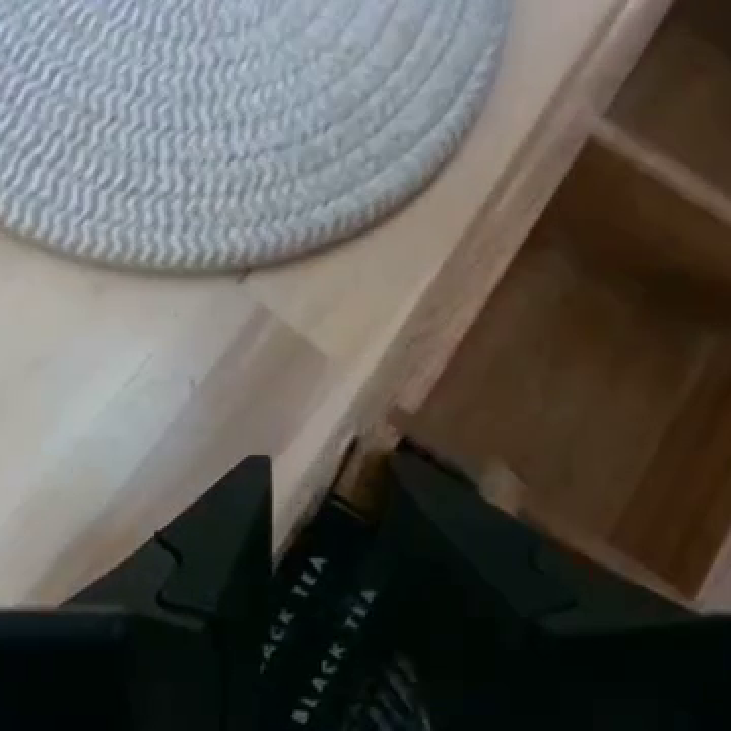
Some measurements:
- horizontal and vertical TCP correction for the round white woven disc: 1.5 in left, then 2.2 in up.
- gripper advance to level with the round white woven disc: 3.7 in.
